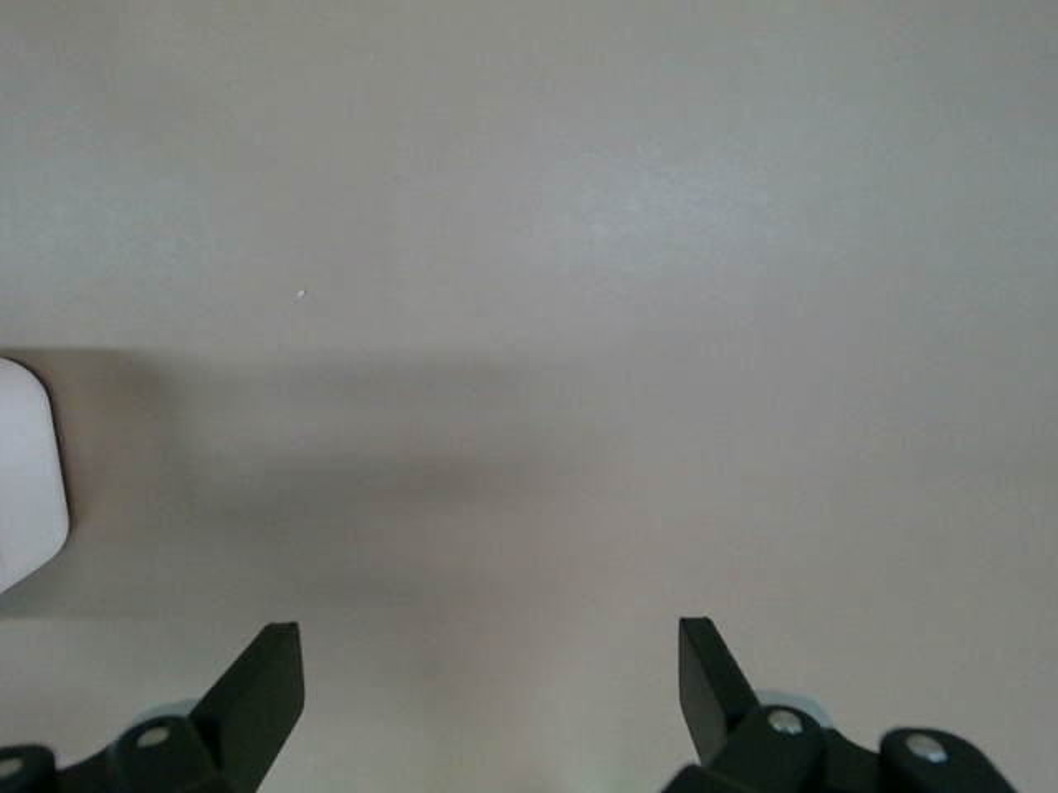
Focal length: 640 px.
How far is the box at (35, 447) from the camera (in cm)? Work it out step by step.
Actual size: about 17.0 cm
Edges: (35, 375), (35, 570)
Size in the image = 570 - 375 = 195 px
Depth = focal length * actual size / size in the image = 640 * 17.0 / 195 = 55.8 cm
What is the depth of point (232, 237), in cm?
54.7
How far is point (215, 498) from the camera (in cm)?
59.1
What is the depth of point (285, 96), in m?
0.524
